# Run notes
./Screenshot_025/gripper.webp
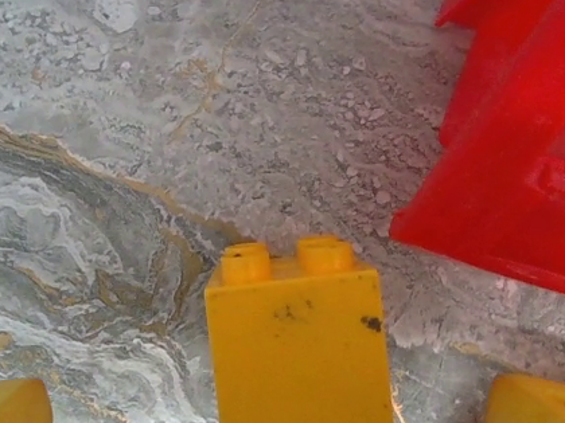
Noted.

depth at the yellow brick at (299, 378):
0.096 m
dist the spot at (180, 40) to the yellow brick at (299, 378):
0.080 m
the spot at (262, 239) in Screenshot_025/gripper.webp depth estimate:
0.126 m
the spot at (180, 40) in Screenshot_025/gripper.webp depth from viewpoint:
0.123 m
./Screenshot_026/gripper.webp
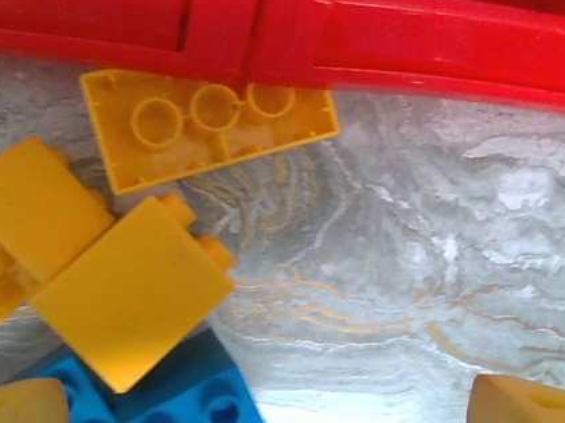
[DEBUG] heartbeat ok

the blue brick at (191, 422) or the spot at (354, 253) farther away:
the spot at (354, 253)
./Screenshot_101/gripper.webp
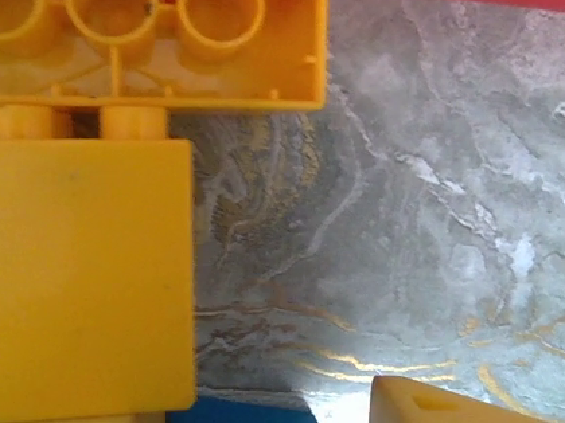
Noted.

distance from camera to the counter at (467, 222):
0.117 m
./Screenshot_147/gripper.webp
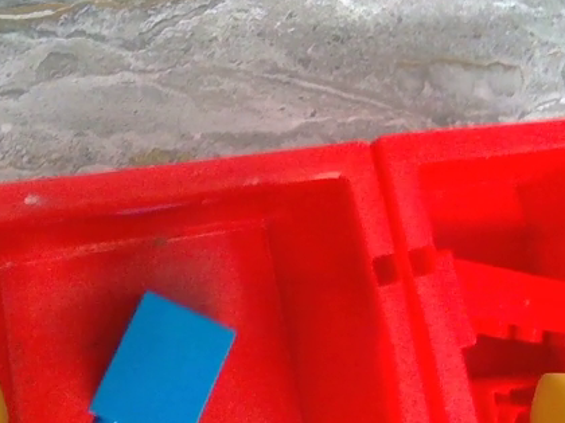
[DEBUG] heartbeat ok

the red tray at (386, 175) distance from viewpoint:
0.139 m
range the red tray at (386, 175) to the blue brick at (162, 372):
0.088 m
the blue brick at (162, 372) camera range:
0.157 m
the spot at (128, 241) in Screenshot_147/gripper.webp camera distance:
0.189 m
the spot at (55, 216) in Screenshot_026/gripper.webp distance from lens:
0.129 m
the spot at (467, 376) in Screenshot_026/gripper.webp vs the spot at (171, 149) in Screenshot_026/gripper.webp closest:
the spot at (171, 149) in Screenshot_026/gripper.webp
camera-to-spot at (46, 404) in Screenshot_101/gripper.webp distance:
0.069 m
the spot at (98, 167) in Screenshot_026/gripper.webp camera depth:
0.152 m
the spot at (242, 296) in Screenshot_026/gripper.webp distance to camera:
0.165 m
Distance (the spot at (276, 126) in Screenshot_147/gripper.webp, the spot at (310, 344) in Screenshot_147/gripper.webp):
0.090 m
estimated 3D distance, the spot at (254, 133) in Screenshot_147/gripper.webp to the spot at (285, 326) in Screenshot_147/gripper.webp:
0.078 m
